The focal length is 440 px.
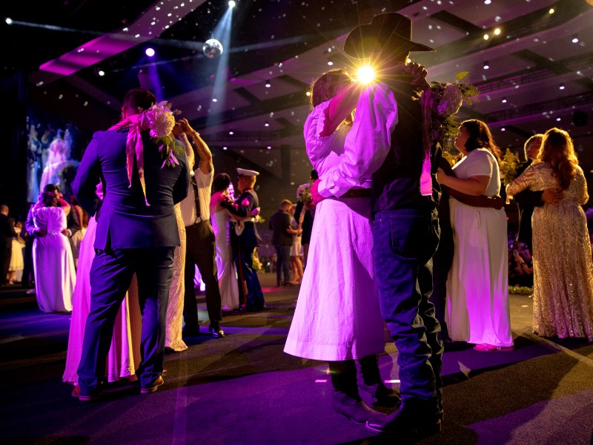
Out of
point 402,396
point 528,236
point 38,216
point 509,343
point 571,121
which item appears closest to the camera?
point 402,396

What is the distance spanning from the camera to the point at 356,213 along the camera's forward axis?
6.84 feet

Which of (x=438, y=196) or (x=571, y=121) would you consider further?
(x=571, y=121)

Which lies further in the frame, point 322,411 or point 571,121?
point 571,121

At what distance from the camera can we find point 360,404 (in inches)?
81.6

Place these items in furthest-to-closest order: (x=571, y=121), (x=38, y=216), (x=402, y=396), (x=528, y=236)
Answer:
(x=571, y=121) > (x=38, y=216) > (x=528, y=236) > (x=402, y=396)

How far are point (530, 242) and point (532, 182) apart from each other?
24.6 inches

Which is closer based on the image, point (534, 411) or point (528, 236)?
point (534, 411)

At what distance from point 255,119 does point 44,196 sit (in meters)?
15.6

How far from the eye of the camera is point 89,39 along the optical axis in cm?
863

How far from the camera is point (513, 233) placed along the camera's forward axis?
12.0 meters

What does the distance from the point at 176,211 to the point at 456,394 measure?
7.96 ft

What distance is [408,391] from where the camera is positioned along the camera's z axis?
1871mm

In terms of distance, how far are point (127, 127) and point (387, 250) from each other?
175 cm

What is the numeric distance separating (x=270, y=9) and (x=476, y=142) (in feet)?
33.0

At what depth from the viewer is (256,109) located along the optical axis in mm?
20625

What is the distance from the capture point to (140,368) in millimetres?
2699

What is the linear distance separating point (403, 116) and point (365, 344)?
1.04 m

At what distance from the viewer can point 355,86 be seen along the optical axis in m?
1.96

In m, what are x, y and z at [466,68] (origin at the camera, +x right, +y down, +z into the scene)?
(6.50, -5.87, 16.83)

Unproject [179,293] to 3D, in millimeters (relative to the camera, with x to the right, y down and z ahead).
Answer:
(-1002, 603, 3756)

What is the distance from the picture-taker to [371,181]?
79.4 inches

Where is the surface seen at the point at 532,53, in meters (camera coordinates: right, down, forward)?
(8.33, -5.95, 15.54)
